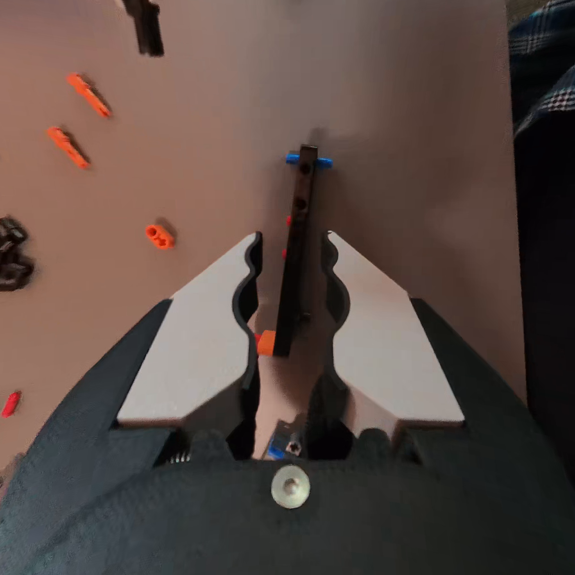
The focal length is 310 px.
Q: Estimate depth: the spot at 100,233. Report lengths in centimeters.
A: Around 18.0 cm
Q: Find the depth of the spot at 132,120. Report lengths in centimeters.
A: Around 16.8 cm
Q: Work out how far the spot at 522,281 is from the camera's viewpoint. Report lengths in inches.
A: Around 6.6 in
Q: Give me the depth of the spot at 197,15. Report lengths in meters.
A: Around 0.156 m
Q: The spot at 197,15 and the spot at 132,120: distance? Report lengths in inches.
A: Around 2.5 in
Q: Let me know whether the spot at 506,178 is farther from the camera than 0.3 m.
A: No
